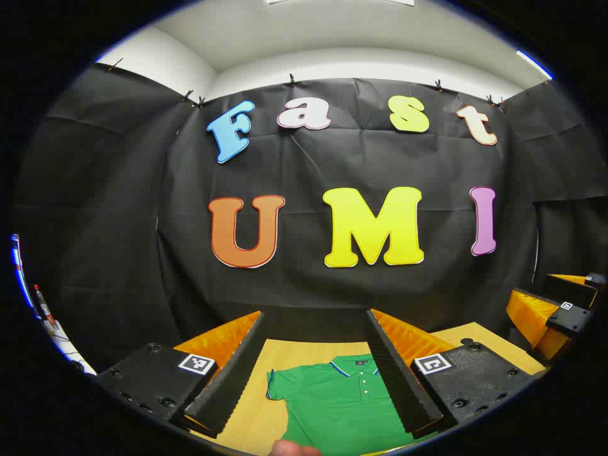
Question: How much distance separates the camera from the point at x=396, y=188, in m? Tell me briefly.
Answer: The point at x=396, y=188 lies at roughly 0.632 metres from the camera.

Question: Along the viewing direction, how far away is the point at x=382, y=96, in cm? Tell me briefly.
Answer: Measured from the camera, the point at x=382, y=96 is 69.7 centimetres away.

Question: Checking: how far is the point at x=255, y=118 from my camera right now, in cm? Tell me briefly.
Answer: Measured from the camera, the point at x=255, y=118 is 76.9 centimetres away.

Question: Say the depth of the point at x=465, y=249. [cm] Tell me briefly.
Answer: Seen from the camera, the point at x=465, y=249 lies at a depth of 53.5 centimetres.

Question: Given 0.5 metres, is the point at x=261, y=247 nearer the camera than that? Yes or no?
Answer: No

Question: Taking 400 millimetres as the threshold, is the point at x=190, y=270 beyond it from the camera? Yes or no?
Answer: Yes

